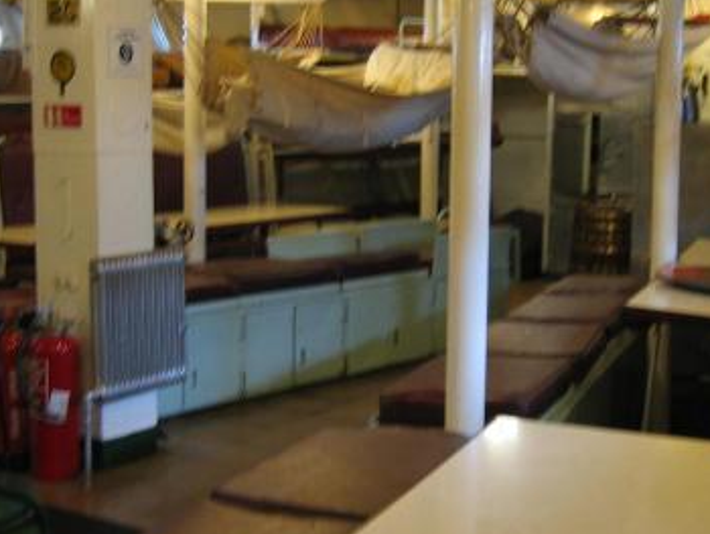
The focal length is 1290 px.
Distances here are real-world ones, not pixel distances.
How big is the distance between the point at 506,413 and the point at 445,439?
46cm

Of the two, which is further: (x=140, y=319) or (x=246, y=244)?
(x=246, y=244)

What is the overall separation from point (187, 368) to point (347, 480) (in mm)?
3226

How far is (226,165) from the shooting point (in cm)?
1004

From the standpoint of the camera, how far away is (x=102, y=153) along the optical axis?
5761 millimetres

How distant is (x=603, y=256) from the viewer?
36.4 ft

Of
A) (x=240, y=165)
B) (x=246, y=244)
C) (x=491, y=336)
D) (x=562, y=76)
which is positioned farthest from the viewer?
(x=240, y=165)

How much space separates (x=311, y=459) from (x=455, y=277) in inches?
33.5

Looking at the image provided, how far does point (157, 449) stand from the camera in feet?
20.7

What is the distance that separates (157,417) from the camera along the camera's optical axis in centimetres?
635

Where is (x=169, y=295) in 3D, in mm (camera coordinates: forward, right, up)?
(6158, -876, -132)

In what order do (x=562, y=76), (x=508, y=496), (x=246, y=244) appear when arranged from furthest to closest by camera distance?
(x=246, y=244) → (x=562, y=76) → (x=508, y=496)

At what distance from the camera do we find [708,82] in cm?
1165

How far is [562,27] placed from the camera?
6682 millimetres

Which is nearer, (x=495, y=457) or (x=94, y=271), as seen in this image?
(x=495, y=457)

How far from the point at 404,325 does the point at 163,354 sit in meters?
2.48

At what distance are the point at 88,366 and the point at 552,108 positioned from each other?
6.49 metres

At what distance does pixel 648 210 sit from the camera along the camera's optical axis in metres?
7.81

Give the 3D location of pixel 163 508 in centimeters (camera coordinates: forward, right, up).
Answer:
(550, -80, -101)

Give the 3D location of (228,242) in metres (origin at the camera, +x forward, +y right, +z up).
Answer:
(8.66, -0.84, 0.16)

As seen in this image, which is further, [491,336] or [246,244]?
[246,244]

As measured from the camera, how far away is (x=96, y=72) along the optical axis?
5703mm

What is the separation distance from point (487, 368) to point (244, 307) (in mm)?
2413
